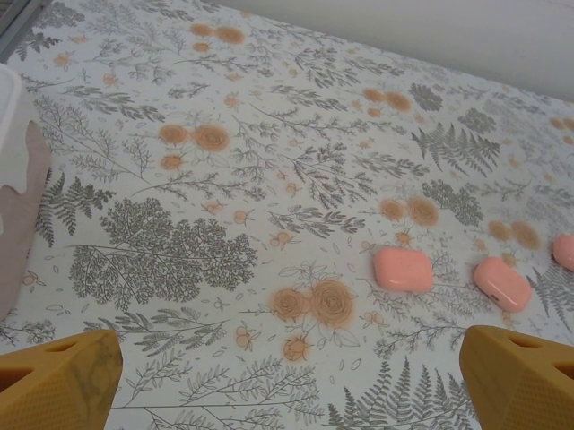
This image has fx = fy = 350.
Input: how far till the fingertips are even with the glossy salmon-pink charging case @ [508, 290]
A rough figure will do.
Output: 0.23 metres
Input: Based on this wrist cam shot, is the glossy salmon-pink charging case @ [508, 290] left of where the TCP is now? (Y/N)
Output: N
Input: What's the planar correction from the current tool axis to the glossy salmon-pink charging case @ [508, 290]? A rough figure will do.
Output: right: 0.23 metres; down: 0.16 metres
